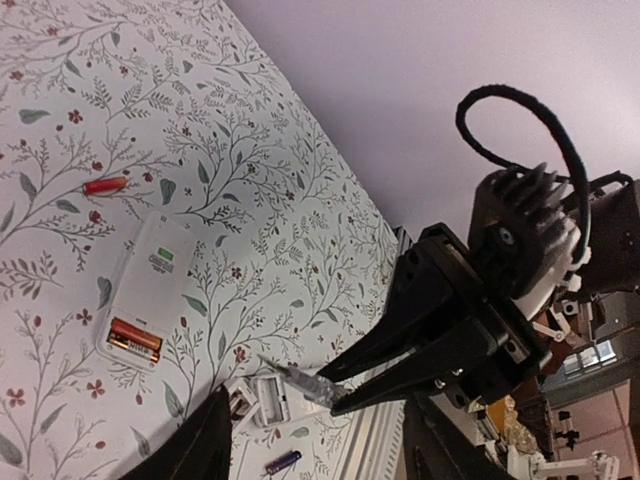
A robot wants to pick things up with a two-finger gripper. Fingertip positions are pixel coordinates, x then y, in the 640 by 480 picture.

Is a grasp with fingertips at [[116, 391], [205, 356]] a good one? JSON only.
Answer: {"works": false, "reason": "slips"}

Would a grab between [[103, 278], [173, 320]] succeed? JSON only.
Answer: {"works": true}

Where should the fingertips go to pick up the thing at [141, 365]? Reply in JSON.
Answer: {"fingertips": [[108, 268], [181, 308]]}

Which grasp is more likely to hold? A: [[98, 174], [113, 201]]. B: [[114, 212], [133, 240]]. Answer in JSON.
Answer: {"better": "A", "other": "misses"}

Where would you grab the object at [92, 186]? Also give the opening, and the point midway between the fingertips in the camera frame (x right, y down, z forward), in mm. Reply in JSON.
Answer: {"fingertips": [[100, 174], [110, 202]], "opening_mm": 30, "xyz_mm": [-190, -42, 266]}

